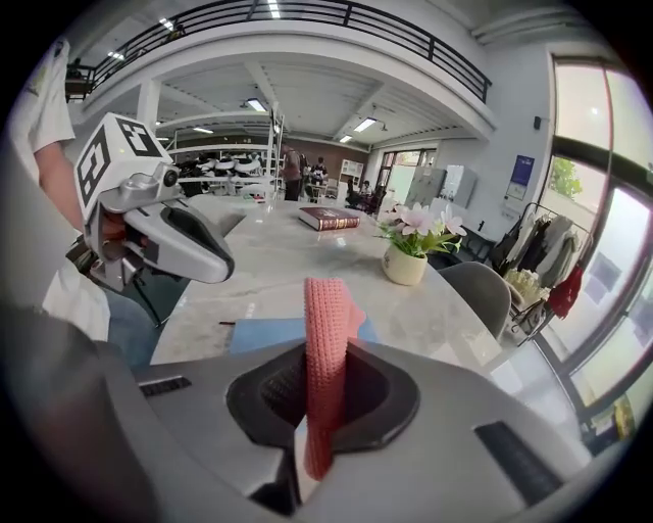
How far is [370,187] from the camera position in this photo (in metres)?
5.299

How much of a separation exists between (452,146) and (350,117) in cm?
255.5

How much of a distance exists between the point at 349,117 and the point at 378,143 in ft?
7.321

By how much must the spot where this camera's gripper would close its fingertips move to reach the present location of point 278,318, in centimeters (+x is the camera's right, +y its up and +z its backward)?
(-7.5, -4.0, -12.4)

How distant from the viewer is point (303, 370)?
74mm

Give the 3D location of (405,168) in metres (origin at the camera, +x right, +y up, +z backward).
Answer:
(2.342, 2.829, -4.025)

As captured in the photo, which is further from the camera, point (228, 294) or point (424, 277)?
point (424, 277)

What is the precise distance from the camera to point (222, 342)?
0.567ft

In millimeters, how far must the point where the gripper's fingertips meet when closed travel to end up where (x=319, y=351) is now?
38

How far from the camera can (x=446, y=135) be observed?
229.4cm

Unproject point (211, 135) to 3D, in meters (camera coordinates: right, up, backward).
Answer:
(-4.280, 4.537, -3.817)

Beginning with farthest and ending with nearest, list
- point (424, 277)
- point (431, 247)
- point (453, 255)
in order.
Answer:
point (453, 255)
point (424, 277)
point (431, 247)

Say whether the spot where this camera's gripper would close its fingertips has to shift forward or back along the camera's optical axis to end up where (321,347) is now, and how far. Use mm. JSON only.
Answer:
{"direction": "back", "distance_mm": 37}

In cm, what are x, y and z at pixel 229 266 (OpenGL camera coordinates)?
(-9.1, -0.6, -12.5)

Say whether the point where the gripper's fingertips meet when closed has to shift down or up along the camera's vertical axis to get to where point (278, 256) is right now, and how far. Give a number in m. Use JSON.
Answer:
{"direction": "up", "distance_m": 0.061}

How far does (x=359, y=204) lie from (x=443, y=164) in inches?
121.99

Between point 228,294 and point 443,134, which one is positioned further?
point 443,134

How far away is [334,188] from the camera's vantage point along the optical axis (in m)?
5.603

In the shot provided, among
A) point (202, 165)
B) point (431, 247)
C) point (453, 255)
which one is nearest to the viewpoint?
point (431, 247)

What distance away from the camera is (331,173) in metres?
5.387

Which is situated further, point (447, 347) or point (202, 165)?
point (202, 165)

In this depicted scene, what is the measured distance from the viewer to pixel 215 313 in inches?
8.16

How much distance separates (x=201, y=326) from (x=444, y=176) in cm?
365.4

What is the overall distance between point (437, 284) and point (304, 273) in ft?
1.272

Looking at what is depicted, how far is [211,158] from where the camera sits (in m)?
1.693

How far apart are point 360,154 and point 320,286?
21.358 feet

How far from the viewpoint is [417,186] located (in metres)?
3.021
